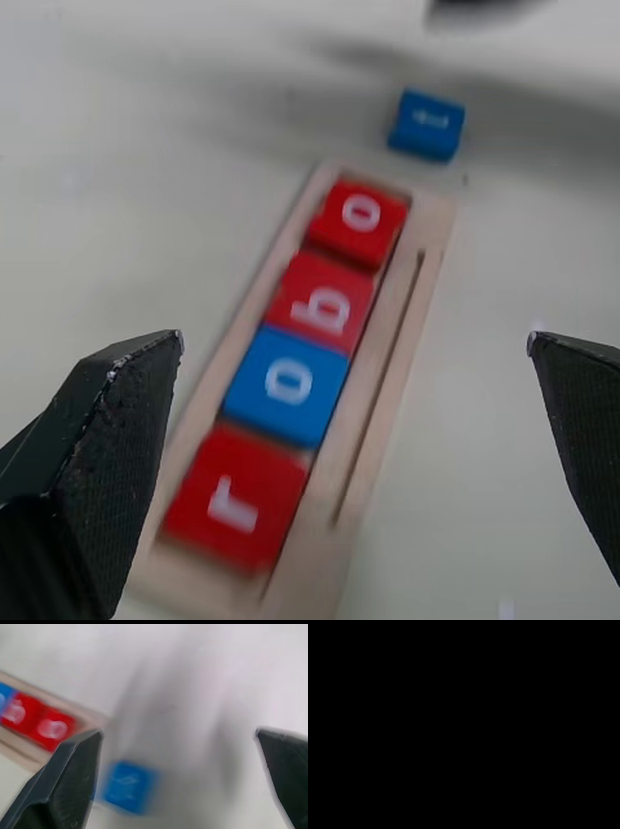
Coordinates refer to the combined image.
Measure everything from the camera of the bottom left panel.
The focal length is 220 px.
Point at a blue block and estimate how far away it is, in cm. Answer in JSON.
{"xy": [128, 787], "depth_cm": 14.1}
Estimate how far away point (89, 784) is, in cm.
8.1
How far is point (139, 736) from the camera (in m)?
0.162
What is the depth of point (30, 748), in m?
0.166
